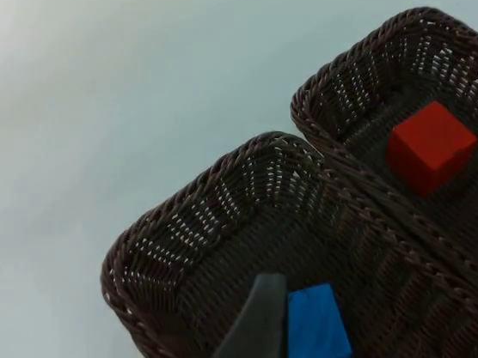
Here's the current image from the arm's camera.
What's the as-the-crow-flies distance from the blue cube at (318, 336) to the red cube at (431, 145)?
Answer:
17.5 centimetres.
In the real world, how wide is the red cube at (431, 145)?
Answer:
6.6 centimetres.
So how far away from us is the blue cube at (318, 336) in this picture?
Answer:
35.1 centimetres.
